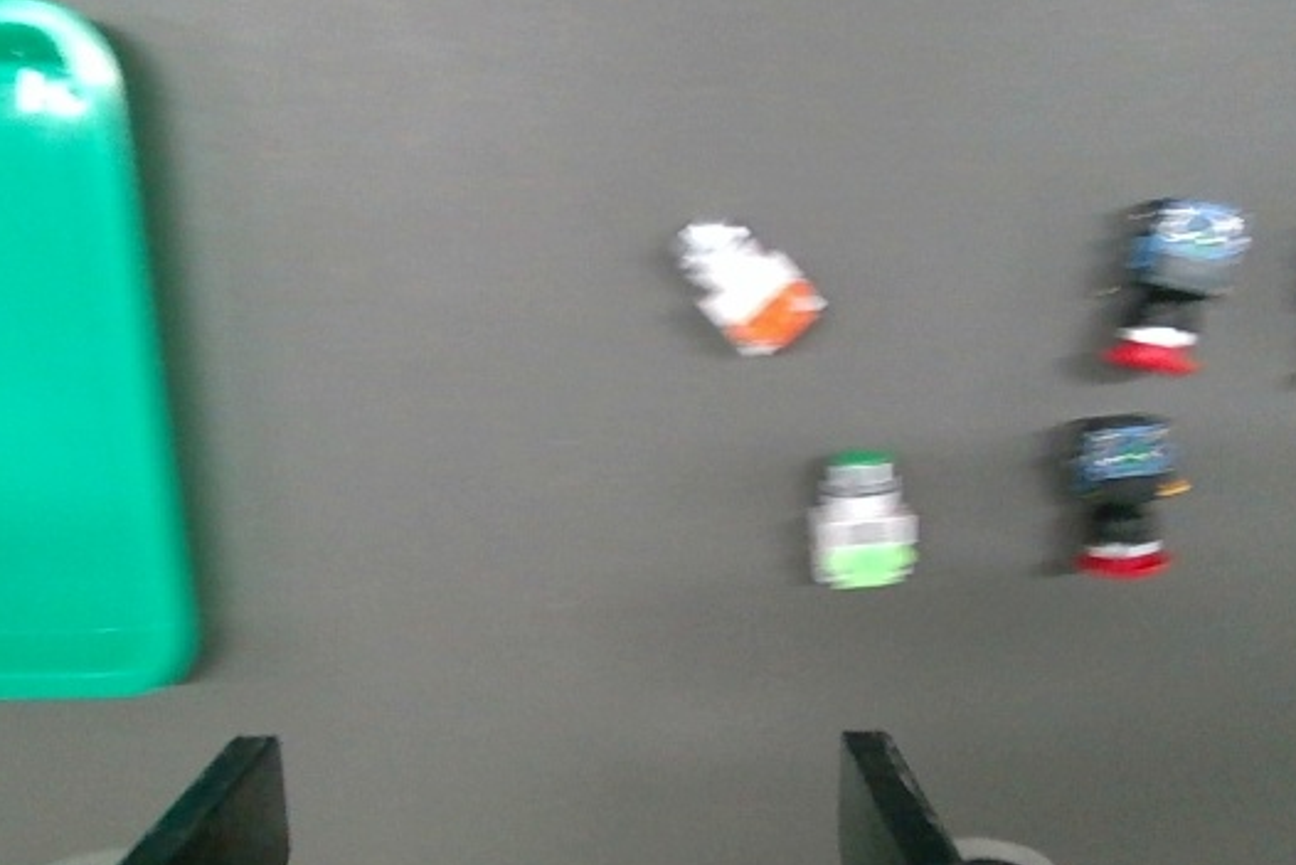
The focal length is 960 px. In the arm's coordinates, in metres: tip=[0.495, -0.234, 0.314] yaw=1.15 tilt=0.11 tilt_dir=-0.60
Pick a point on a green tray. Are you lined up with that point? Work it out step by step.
Green tray: pixel (8, 538)
Where the gripper would land: (617, 438)
Gap right in the picture ≈ -0.315 m
Gap up in the picture ≈ -0.048 m
Picture right, in the arm's axes = (cos(yaw), sin(yaw)) = (cos(1.15), sin(1.15)) = (0.408, 0.913)
Picture up, in the arm's axes = (-sin(yaw), cos(yaw)) = (-0.913, 0.408)
Move = gap right * picture right + gap up * picture up = -0.315 * (0.408, 0.913) + (-0.048) * (-0.913, 0.408) = (-0.085, -0.307) m
Target = tip + move = (0.495, -0.234) + (-0.085, -0.307) = (0.410, -0.541) m
Distance to move = sqrt((-0.085)^2 + (-0.307)^2) = 0.319 m
Lined up (within 0.02 m)? 0.319 >= 0.02, so no
